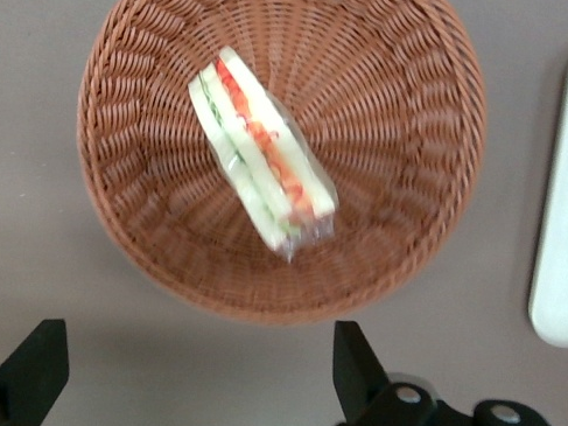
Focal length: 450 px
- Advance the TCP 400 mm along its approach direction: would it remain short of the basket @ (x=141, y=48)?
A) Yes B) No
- B
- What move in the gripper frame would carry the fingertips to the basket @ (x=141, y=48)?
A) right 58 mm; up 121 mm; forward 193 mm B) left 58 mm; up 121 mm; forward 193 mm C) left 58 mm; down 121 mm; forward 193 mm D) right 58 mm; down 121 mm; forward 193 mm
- B
